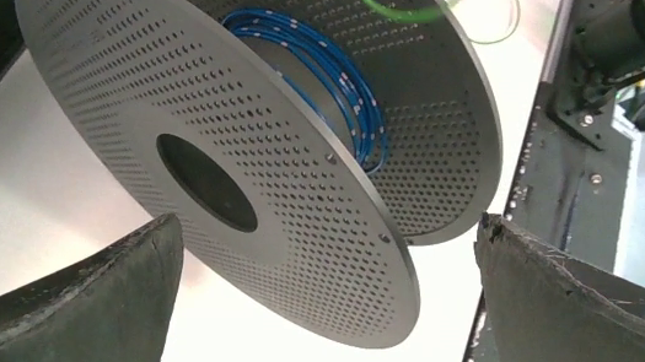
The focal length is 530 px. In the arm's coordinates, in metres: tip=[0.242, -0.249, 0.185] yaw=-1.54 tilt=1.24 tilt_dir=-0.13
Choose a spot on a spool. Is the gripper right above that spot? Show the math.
Spool: at (203, 112)
Where the gripper would land: (328, 225)
Offset right in the picture ~ -0.035 m
Offset up in the picture ~ 0.032 m
Picture right, in the arm's axes = (cos(yaw), sin(yaw)) = (cos(-1.54), sin(-1.54)) = (0.031, -1.000)
Picture up, in the arm's axes = (-sin(yaw), cos(yaw)) = (1.000, 0.031)
Move = offset right * picture right + offset up * picture up = -0.035 * (0.031, -1.000) + 0.032 * (1.000, 0.031) = (0.031, 0.036) m
Goal = tip + move = (0.242, -0.249) + (0.031, 0.036) = (0.273, -0.213) m
Length of the move = sqrt(0.031**2 + 0.036**2) = 0.048 m
Lined up (within 0.02 m)? 0.048 >= 0.02, so no
